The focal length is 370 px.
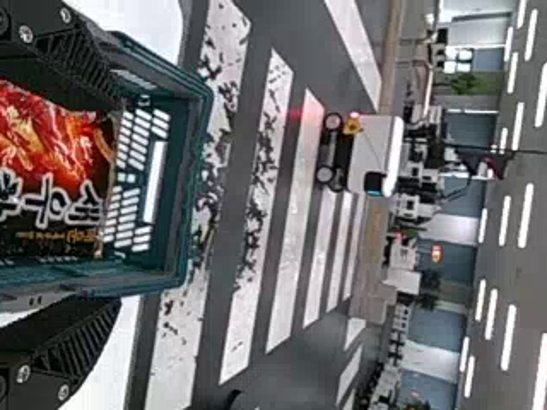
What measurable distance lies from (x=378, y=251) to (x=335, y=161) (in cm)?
433.8

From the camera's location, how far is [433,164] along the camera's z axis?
905.6 centimetres

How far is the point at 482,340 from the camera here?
31.212 ft

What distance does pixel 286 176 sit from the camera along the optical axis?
298.1 centimetres

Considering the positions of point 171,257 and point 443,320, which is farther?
point 443,320

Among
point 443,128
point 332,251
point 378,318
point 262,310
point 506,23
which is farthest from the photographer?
point 506,23

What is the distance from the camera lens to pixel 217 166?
2057 millimetres

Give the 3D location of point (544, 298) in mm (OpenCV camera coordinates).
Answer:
(3934, 1361, 5588)

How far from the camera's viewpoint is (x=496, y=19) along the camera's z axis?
12.32 m

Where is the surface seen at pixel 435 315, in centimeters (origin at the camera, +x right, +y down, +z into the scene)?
(532.4, 366.3, 1255.7)

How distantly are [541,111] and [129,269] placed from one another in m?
8.80

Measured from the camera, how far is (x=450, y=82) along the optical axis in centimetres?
1314.2

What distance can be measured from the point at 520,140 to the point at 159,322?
9421 millimetres

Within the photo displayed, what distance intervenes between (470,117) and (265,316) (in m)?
12.71

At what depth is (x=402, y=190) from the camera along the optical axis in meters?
8.67

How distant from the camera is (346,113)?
4400 millimetres

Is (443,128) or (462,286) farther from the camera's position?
(462,286)
